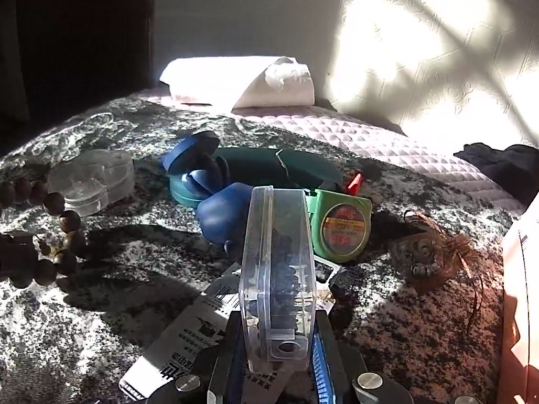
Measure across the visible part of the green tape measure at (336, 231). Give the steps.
Actual size ≈ 5.4 cm
Edges: (335, 262), (339, 193)
Apparent size = √((339 − 335)² + (262 − 193)²) = 69 px
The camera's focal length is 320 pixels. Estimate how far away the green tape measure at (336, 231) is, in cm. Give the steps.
Depth = focal length × actual size ÷ apparent size = 320 × 5.4 ÷ 69 = 25.0 cm
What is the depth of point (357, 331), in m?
0.214
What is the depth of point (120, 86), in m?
0.825
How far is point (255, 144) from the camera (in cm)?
37.5
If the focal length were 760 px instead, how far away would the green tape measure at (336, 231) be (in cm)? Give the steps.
Depth = focal length × actual size ÷ apparent size = 760 × 5.4 ÷ 69 = 59.5 cm
